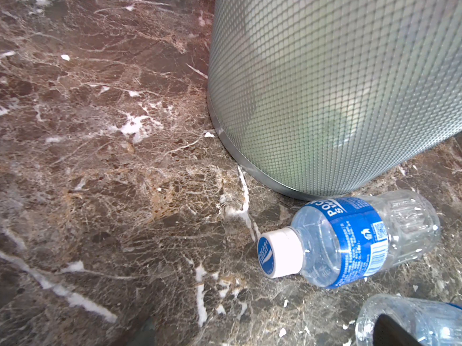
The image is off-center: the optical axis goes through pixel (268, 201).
> Give the blue-labelled bottle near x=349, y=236's location relative to the fingertip point as (x, y, z) in centimetres; axes follow the camera with x right, y down, z forward.
(6.0, -2.5, 6.2)
